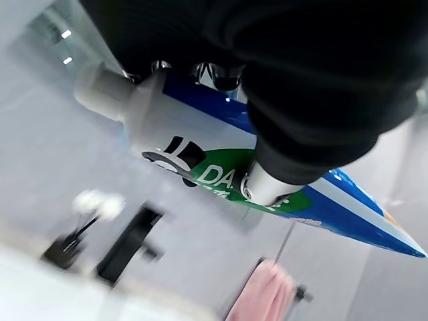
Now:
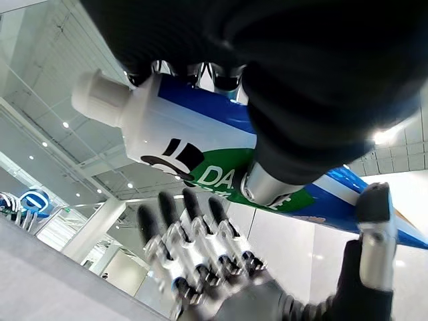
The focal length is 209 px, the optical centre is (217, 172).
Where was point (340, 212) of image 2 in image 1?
moved
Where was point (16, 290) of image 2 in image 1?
[158, 183]
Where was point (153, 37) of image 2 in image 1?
on the gripper
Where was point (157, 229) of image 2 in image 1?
hidden
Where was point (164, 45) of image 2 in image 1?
on the gripper
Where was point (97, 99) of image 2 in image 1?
moved
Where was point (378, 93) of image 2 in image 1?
on the gripper
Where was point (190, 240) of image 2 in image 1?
hidden
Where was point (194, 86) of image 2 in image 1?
on the gripper
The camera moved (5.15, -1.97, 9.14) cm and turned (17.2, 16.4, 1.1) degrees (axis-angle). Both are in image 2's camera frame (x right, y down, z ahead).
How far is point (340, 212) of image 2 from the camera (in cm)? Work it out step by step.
In image 1: it moved, so can't triangulate
Depth by eye ≈ 13.5 cm
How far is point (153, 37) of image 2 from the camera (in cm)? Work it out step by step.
In image 1: it moves with the camera, so can't triangulate
Depth by eye ≈ 6.3 cm
